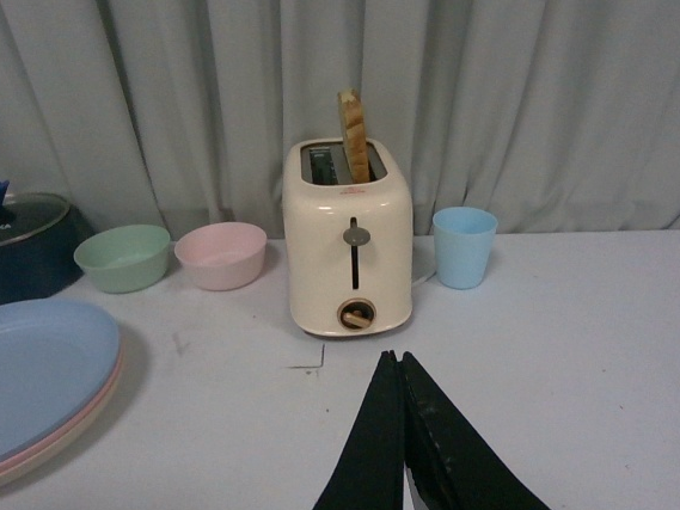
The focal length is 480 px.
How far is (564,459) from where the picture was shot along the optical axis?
38.4 centimetres

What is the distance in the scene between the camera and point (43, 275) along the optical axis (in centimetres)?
58.7

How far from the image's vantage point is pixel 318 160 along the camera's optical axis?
1.828 ft

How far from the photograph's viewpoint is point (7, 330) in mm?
515

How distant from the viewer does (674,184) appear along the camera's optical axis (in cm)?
66.3

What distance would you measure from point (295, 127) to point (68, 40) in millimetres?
273

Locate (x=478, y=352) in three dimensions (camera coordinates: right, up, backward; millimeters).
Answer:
(144, -102, -495)

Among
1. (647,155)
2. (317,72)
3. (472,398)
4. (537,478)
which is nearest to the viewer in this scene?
(537,478)

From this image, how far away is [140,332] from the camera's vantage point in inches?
21.11

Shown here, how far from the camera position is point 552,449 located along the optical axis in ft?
1.28

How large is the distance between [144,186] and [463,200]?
44.4cm

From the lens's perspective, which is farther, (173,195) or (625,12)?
(173,195)

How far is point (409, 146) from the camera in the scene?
605 mm

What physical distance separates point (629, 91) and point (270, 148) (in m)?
0.45

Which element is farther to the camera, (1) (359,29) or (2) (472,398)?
(1) (359,29)

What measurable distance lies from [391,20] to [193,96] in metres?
0.25

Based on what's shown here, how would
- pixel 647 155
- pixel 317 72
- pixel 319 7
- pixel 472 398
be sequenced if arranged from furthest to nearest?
pixel 647 155 → pixel 317 72 → pixel 319 7 → pixel 472 398

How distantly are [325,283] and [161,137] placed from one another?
1.053 ft

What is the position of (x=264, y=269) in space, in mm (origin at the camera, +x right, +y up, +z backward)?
(-102, -19, -646)

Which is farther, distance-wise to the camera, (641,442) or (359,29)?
(359,29)

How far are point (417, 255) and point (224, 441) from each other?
0.37 m

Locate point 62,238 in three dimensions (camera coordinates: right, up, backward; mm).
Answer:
(-353, 21, -601)

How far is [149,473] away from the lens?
14.95 inches
